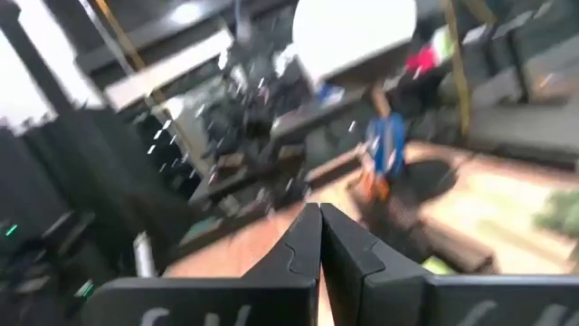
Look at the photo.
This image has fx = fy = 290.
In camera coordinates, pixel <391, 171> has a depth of 1.2 feet.
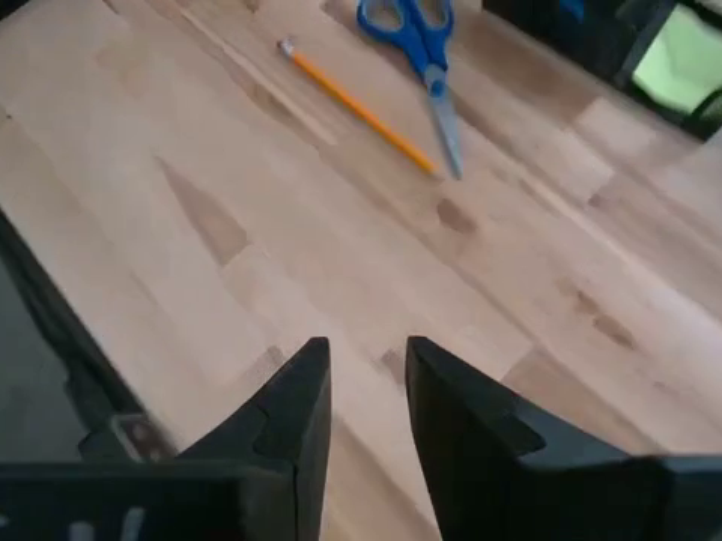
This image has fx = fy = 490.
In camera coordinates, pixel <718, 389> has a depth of 1.1 feet.
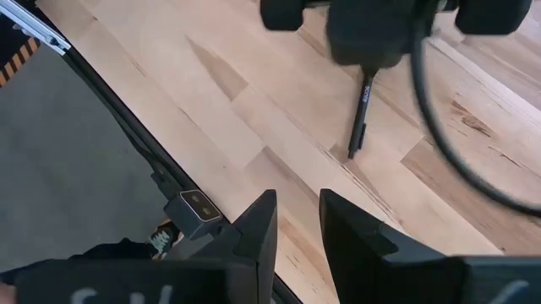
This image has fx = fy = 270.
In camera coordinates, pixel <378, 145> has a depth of 1.0 feet.
